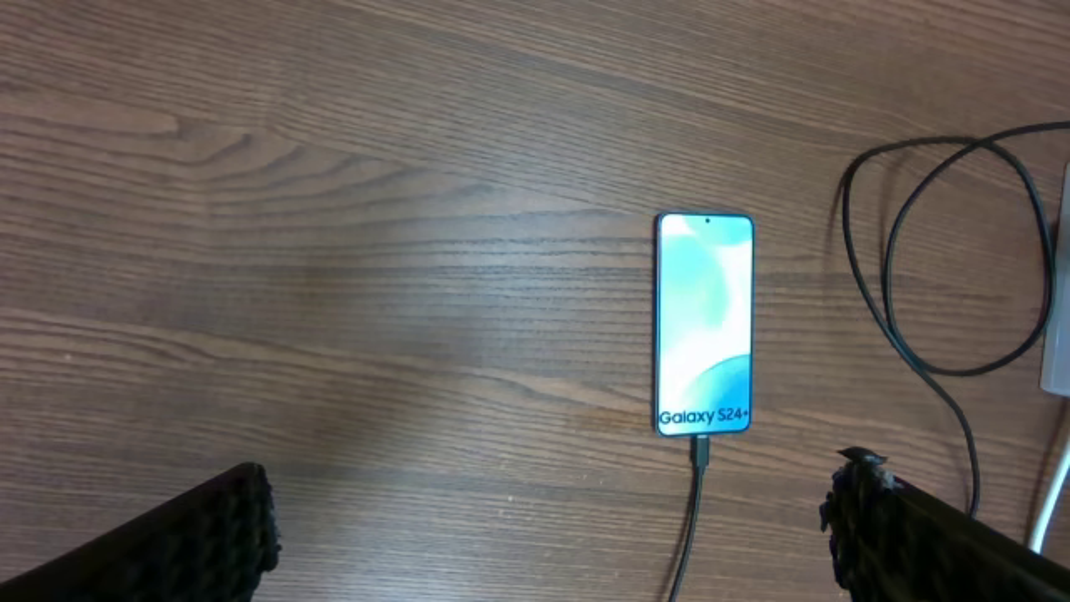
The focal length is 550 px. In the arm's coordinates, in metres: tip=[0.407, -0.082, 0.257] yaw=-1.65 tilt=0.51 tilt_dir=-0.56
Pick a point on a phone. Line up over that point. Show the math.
Phone: pixel (704, 291)
Spot straight below the gripper: (430, 350)
Gap right in the picture: about 0.190 m
Gap up in the picture: about 0.041 m
Picture right, in the arm's axes = (cos(yaw), sin(yaw)) = (cos(-1.65), sin(-1.65)) = (-0.079, -0.997)
Picture up, in the arm's axes = (-sin(yaw), cos(yaw)) = (0.997, -0.079)
Move = gap right * picture right + gap up * picture up = 0.190 * (-0.079, -0.997) + 0.041 * (0.997, -0.079) = (0.026, -0.193) m
Target = tip + move = (0.407, -0.082) + (0.026, -0.193) = (0.433, -0.275) m
Length of the move = sqrt(0.026^2 + (-0.193)^2) = 0.195 m
Lined up already (within 0.02 m)? 0.195 >= 0.02, so no
